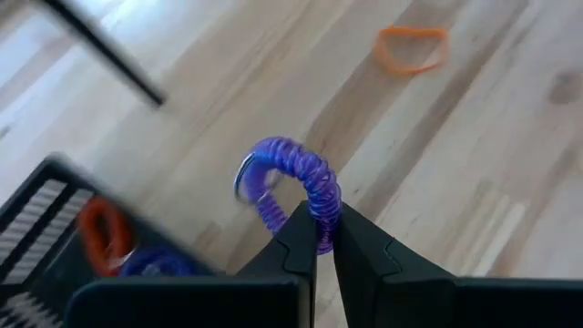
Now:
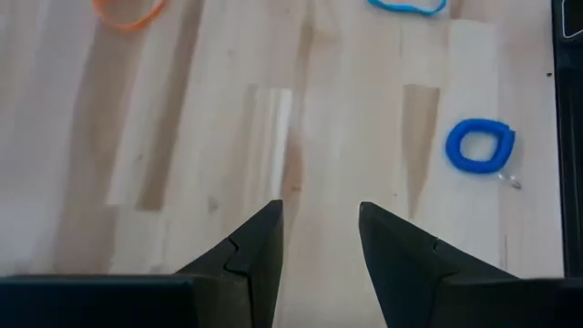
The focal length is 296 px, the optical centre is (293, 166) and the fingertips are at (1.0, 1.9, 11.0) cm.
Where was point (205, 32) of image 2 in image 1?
[463, 108]
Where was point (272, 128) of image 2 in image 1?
[492, 231]
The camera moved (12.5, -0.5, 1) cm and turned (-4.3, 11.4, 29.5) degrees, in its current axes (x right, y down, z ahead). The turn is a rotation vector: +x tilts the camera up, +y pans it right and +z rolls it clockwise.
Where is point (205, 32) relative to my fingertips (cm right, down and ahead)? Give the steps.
In image 1: (463, 108)
Lens distortion: small
Corrected for the turn = (463, 108) rotated by (4.3, -11.4, -29.5) degrees = (346, 32)
Disparity in x = 346 - 205 = 141 px
Pixels from centre = 346 - 293 = 53 px
Depth = (focal length * move right - pixels from centre * move ahead) / disparity = (296 * 12.5 - 53 * 1) / 141 = (3700 - 53) / 141 = 3647 / 141 = 25.9 cm
Right of the camera = (x - centre x) * depth / focal length = (205 - 293) * 25.9 / 296 = -7.7 cm
Down from the camera = (y - centre y) * depth / focal length = (32 - 166) * 25.9 / 296 = -11.7 cm
Offset = (right, down, depth) - fingertips = (-7.7, -11.7, 25.9) - (1.0, 1.9, 11.0) = (-8.7, -13.6, 14.9) cm
Between the fingers? no
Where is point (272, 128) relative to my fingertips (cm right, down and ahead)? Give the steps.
In image 1: (492, 231)
Lens distortion: small
Corrected for the turn = (492, 231) rotated by (4.3, -11.4, -29.5) degrees = (417, 123)
Disparity in x = 417 - 272 = 145 px
Pixels from centre = 417 - 293 = 124 px
Depth = (focal length * move right - pixels from centre * move ahead) / disparity = (296 * 12.5 - 124 * 1) / 145 = (3700 - 124) / 145 = 3576 / 145 = 24.7 cm
Right of the camera = (x - centre x) * depth / focal length = (272 - 293) * 24.7 / 296 = -1.8 cm
Down from the camera = (y - centre y) * depth / focal length = (128 - 166) * 24.7 / 296 = -3.2 cm
Offset = (right, down, depth) - fingertips = (-1.8, -3.2, 24.7) - (1.0, 1.9, 11.0) = (-2.8, -5.1, 13.7) cm
Between the fingers? no
